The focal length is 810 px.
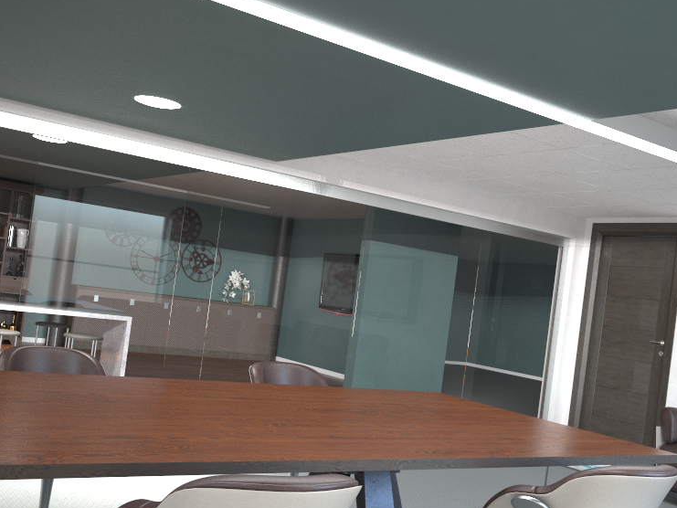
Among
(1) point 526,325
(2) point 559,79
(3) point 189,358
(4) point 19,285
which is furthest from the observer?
(1) point 526,325

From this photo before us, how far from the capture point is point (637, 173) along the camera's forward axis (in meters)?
5.37

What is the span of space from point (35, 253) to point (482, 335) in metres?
3.93

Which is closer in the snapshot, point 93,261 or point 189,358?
point 93,261

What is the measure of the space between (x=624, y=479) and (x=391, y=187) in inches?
183

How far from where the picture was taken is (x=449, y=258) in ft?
23.2

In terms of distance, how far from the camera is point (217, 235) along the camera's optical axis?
587 centimetres

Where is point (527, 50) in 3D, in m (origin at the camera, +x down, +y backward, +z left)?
(-0.69, -2.77, -0.65)

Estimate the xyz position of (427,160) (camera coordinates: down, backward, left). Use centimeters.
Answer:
(-69, -597, -65)

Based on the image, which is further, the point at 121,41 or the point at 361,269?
the point at 361,269

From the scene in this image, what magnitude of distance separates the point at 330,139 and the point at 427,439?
2.67 metres

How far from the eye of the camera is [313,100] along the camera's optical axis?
12.8 ft

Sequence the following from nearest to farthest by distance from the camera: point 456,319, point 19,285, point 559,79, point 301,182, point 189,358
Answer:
point 559,79, point 19,285, point 189,358, point 301,182, point 456,319

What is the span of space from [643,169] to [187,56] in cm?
317

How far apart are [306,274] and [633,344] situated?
3198 millimetres

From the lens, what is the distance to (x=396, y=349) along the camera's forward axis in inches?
267

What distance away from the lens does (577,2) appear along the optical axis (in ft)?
7.54

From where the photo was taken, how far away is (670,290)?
7.06 metres

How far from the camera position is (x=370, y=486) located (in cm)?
275

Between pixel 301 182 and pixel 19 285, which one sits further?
pixel 301 182

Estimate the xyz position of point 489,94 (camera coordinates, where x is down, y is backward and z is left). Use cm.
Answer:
(-65, -333, -62)

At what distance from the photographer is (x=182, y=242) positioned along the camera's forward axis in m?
5.73

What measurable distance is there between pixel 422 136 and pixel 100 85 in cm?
169
